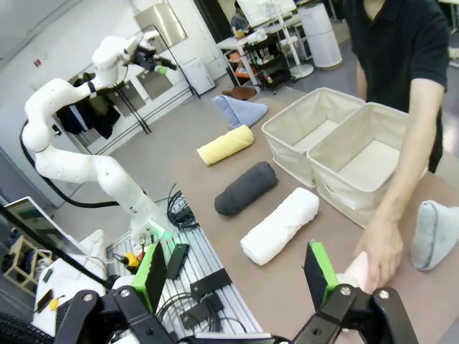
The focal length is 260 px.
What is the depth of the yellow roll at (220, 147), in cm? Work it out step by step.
Actual size ≈ 20.9 cm
Opposite edges: (202, 157), (251, 132)
Size in pixels = √((251 - 202)² + (157 - 132)²) = 55 px
Depth = focal length × actual size / size in pixels = 260 × 20.9 / 55 = 98.8 cm
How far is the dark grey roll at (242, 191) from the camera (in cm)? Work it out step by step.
Actual size ≈ 20.7 cm
Opposite edges: (217, 211), (273, 169)
Size in pixels = √((273 - 217)² + (211 - 169)²) = 70 px
Depth = focal length × actual size / size in pixels = 260 × 20.7 / 70 = 76.9 cm
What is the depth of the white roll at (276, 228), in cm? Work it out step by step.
Actual size ≈ 21.9 cm
Opposite edges: (248, 257), (312, 193)
Size in pixels = √((312 - 248)² + (257 - 193)²) = 91 px
Depth = focal length × actual size / size in pixels = 260 × 21.9 / 91 = 62.6 cm
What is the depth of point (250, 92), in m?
3.375
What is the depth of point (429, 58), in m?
0.432
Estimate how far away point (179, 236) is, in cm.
102.1
